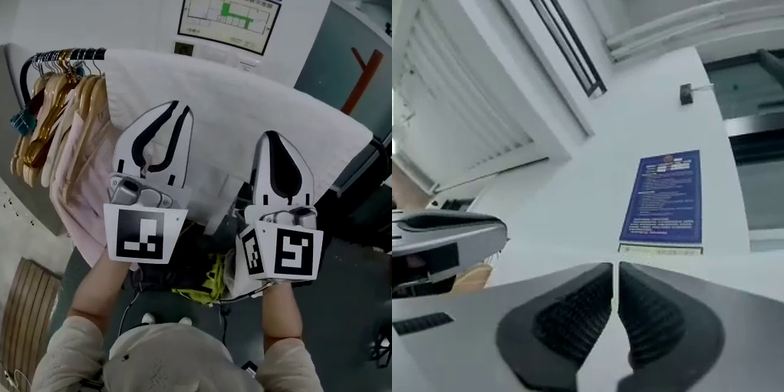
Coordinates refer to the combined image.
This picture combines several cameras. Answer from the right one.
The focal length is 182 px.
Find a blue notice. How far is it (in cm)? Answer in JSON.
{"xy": [667, 197], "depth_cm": 71.1}
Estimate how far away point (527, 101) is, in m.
1.084
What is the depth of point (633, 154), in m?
1.034
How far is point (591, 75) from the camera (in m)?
2.135
